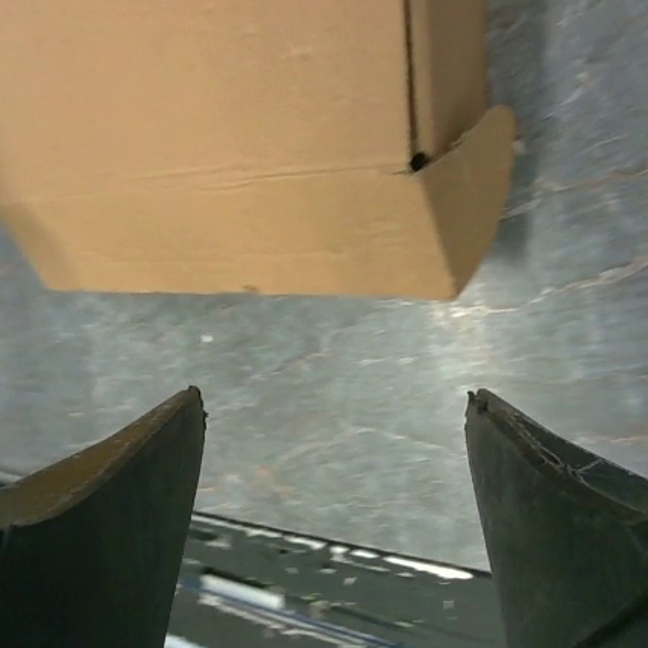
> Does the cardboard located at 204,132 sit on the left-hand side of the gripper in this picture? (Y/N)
Y
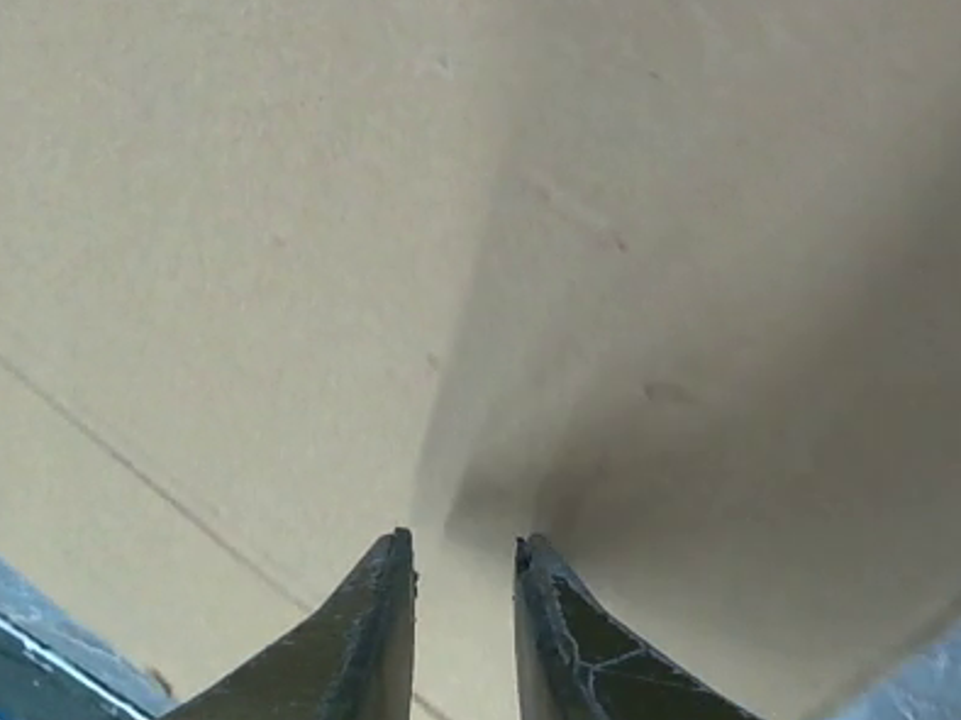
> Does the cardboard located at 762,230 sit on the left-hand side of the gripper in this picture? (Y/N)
N
